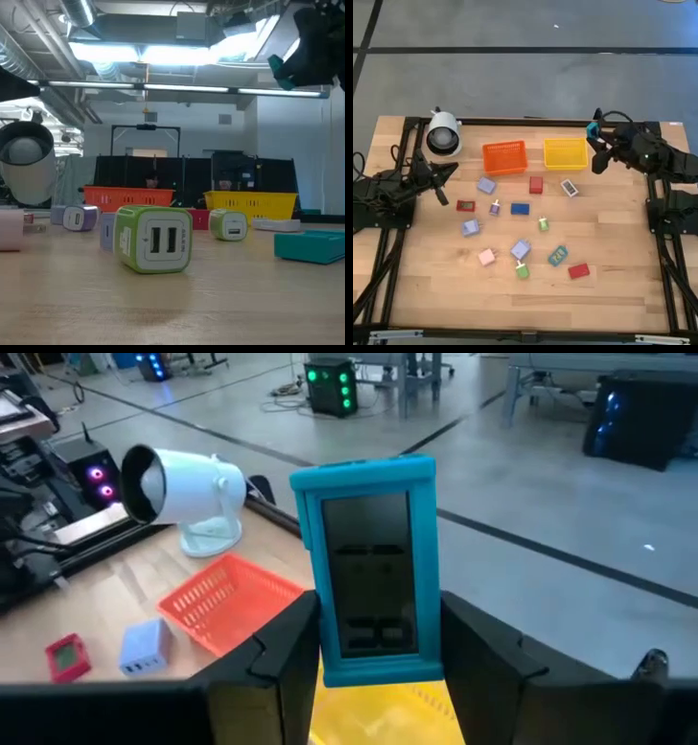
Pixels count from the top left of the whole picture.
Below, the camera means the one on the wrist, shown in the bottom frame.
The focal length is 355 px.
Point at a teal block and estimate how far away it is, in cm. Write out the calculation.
Pixel: (368, 561)
Opposite edges: (361, 461), (385, 683)
Size in pixels = sqrt((385 - 361)^2 + (683 - 461)^2) = 223 px
Actual size: about 6.0 cm
Distance from the camera = focal length * actual size / size in pixels = 355 * 6.0 / 223 = 9.6 cm
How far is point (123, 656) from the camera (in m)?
0.397
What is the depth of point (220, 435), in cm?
350.8
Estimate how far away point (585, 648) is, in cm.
127.3
